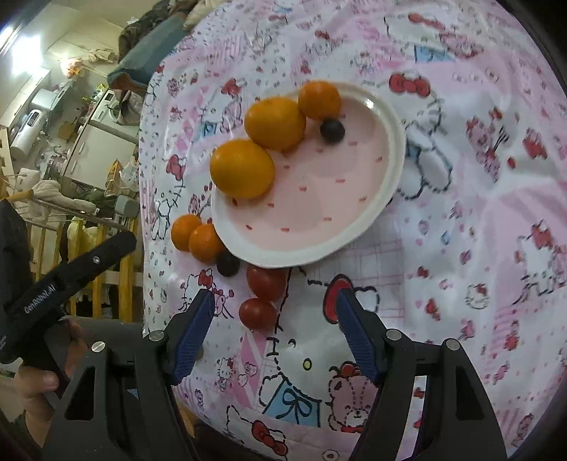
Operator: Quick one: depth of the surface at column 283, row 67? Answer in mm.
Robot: 232
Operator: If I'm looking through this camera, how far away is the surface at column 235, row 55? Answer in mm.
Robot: 330
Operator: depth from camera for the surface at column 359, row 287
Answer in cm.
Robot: 14.8
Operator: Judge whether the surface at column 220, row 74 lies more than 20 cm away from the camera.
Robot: yep
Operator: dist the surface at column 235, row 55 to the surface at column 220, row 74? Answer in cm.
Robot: 6.1
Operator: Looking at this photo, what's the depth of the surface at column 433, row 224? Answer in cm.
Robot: 12.1
